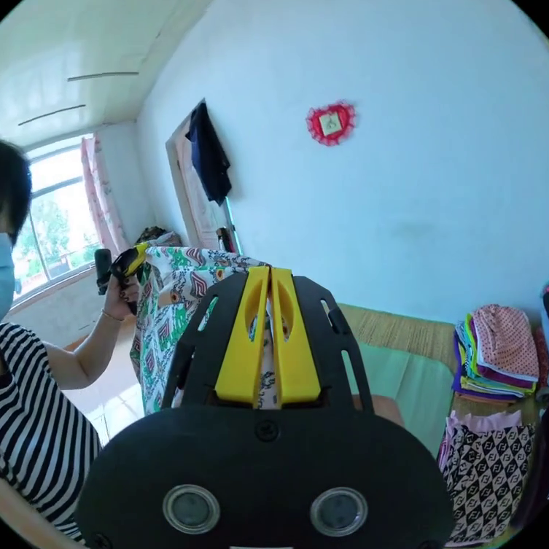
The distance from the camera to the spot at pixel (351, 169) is ninety-nine centimetres.
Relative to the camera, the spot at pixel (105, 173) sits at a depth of two hundred thirty-eight centimetres.
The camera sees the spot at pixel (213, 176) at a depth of one hundred fifty-one centimetres.
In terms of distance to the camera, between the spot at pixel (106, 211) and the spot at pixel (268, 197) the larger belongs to the spot at pixel (106, 211).
